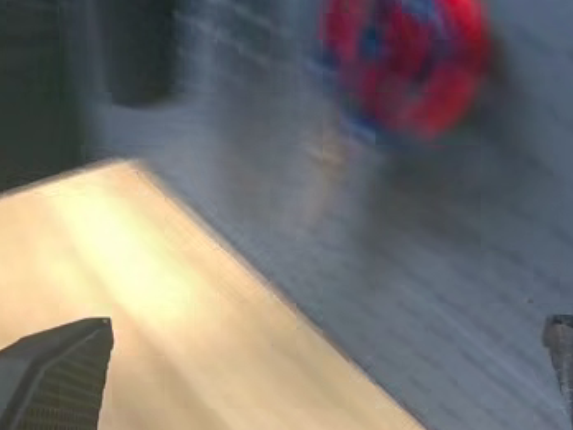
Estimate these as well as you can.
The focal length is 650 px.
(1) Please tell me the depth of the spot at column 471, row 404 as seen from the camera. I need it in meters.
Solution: 0.35 meters
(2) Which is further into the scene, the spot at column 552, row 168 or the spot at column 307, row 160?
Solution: the spot at column 307, row 160
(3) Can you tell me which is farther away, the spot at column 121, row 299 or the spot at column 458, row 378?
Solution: the spot at column 121, row 299
